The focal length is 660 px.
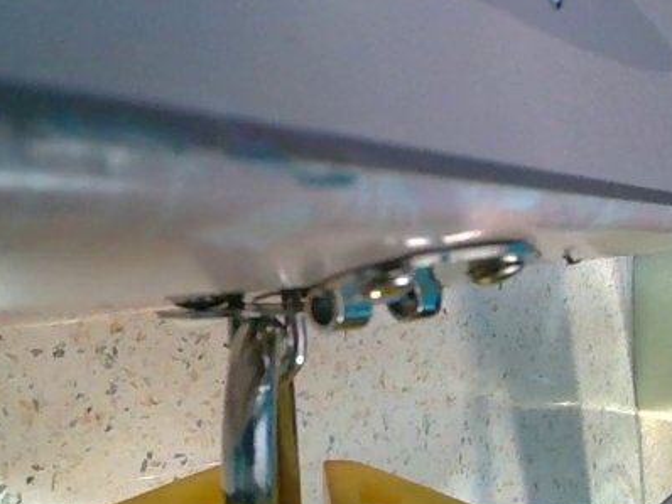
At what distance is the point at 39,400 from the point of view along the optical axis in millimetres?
132

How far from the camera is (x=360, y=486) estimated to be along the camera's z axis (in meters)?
0.080

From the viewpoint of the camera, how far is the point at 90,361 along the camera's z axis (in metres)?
0.141

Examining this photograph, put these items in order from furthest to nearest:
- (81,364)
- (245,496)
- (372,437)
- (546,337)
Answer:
(546,337) → (372,437) → (81,364) → (245,496)

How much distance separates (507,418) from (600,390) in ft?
0.378

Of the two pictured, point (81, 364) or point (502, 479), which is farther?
point (502, 479)

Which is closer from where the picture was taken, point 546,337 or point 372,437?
point 372,437

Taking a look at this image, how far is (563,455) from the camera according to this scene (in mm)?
340

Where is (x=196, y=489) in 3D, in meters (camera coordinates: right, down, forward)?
(-0.017, 0.029, 0.078)

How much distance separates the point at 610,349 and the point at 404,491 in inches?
13.82

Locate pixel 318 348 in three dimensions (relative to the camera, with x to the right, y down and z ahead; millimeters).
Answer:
(-6, 29, 199)

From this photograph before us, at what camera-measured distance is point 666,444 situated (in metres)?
0.475

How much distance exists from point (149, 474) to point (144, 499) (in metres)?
0.084

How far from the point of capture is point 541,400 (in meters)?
0.320

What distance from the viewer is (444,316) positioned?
25.5 cm

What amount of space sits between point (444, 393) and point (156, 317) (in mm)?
137

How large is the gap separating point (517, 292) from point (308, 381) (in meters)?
0.141

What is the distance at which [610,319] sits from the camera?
39.6 centimetres

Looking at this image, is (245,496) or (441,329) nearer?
(245,496)

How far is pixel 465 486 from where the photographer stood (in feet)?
0.868

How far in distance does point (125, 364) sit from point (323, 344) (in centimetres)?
6.9

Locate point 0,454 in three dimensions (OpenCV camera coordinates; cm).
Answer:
(-6.7, 4.1, 12.5)

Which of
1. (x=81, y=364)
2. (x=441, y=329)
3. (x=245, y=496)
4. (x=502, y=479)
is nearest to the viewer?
(x=245, y=496)
